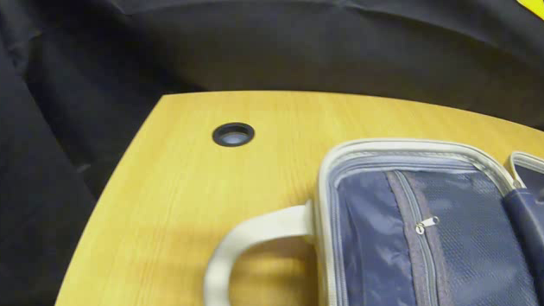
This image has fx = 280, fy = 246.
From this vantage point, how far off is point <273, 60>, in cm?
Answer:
about 40.0 cm
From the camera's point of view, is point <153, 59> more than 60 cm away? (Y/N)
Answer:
N
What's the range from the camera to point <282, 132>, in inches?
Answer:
about 12.3 in
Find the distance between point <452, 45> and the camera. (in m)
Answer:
about 0.349 m
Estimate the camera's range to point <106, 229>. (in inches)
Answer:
about 7.8 in
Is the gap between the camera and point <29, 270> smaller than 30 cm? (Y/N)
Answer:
N
